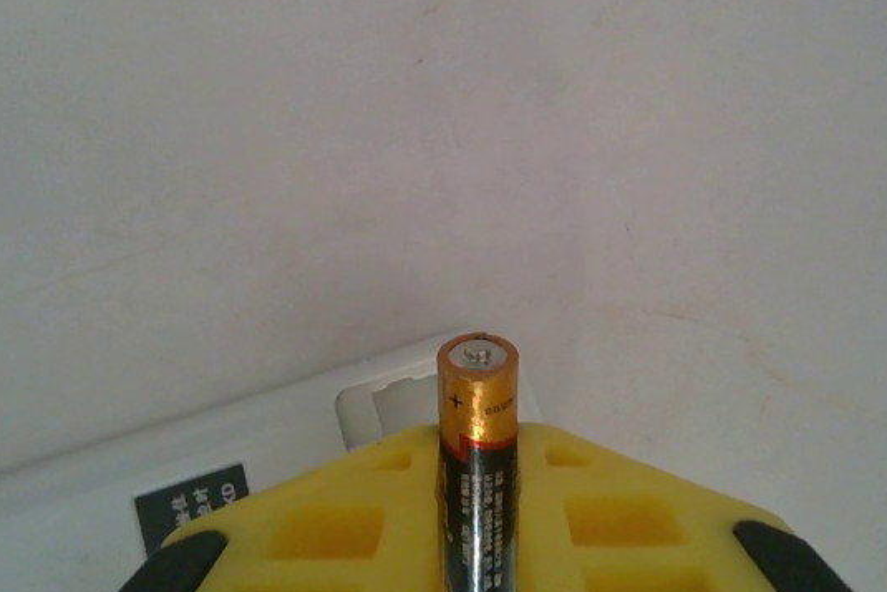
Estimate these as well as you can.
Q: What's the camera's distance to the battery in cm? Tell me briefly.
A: 8.2 cm or so.
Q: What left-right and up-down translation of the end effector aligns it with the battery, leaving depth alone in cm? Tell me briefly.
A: 0.0 cm left and 2.0 cm up.
